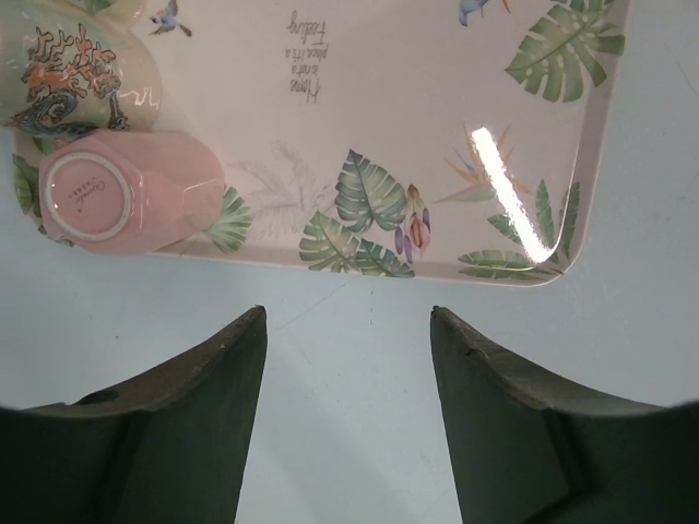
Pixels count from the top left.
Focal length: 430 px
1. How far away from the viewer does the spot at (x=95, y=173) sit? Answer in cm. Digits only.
22.7
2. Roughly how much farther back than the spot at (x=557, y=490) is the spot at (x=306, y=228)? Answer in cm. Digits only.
28.4
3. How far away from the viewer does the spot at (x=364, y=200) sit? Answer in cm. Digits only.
34.3
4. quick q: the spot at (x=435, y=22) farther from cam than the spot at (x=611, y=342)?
no
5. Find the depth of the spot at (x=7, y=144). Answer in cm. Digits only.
32.9
